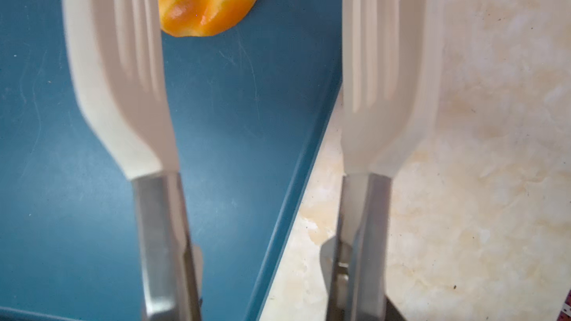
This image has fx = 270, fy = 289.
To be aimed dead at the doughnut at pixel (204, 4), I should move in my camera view up.
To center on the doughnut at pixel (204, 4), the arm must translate left.
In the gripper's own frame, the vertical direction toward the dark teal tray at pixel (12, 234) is down.
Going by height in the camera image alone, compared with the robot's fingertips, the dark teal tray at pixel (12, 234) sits higher.
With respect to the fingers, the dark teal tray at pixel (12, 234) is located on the left.
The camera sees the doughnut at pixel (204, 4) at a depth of 17cm.
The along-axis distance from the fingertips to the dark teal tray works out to 8cm.
